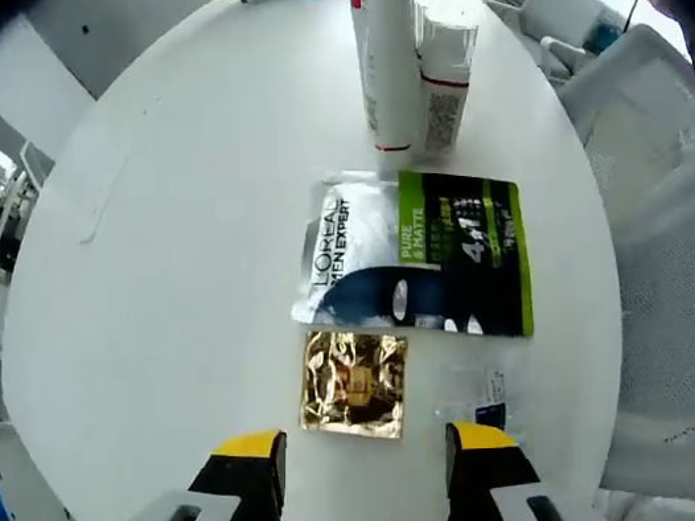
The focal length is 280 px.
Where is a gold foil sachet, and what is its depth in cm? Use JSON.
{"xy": [352, 369], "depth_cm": 16.7}
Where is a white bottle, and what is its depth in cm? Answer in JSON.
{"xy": [390, 61], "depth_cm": 9.8}
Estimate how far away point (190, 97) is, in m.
0.28
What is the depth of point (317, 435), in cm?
16.1
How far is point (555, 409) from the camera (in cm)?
14.3
